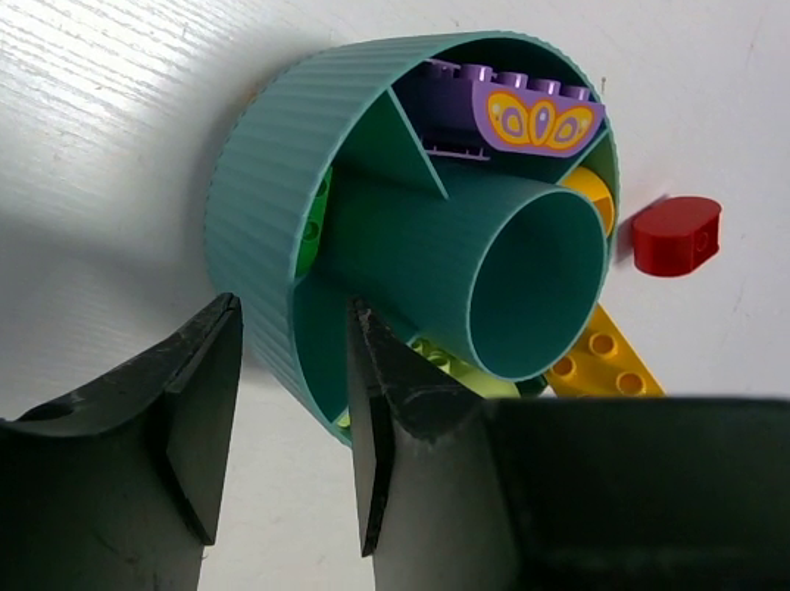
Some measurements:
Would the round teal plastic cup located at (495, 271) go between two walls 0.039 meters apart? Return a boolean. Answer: false
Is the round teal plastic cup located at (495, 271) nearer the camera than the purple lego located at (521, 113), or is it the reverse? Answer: the purple lego
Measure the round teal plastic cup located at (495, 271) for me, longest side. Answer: 0.098 meters
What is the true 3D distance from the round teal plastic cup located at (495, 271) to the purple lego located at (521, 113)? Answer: 0.063 meters
